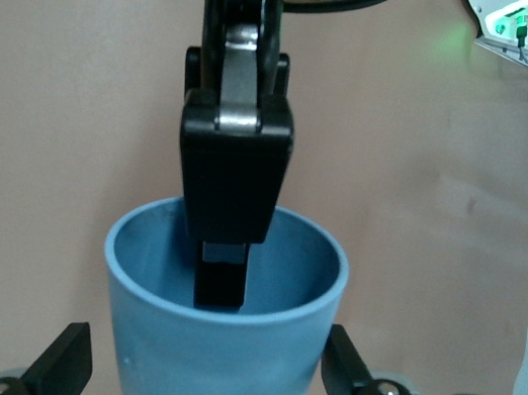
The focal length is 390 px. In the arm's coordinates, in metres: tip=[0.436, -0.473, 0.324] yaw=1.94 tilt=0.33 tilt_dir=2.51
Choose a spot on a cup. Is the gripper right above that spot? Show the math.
Cup: at (205, 374)
Spot straight below the gripper: (206, 347)
Error right in the picture ≈ -0.011 m
Error up in the picture ≈ 0.007 m, after correcting for the viewing angle (in raw pixels, the point is below the landing spot)
Picture right, in the arm's axes = (cos(yaw), sin(yaw)) = (cos(1.94), sin(1.94)) = (-0.361, 0.933)
Picture up, in the arm's axes = (-sin(yaw), cos(yaw)) = (-0.933, -0.361)
Move = error right × picture right + error up × picture up = -0.011 × (-0.361, 0.933) + 0.007 × (-0.933, -0.361) = (-0.003, -0.013) m
New position = tip + move = (0.436, -0.473) + (-0.003, -0.013) = (0.433, -0.486) m
Distance to move = √((-0.003)² + (-0.013)²) = 0.013 m
Lined up (within 0.02 m)? 0.013 < 0.02, so yes
